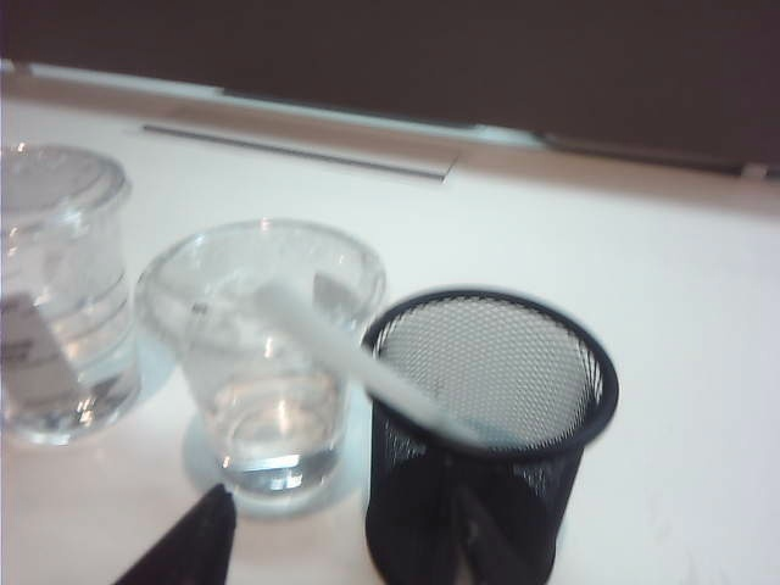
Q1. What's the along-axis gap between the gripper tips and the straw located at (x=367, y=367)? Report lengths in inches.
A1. 3.3

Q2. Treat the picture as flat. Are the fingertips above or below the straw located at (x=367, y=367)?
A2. Below.

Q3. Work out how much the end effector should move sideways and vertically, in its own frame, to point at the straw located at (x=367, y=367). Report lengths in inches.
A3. left 0.1 and down 1.5

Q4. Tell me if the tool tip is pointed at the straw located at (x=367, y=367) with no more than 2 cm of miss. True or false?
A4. False.

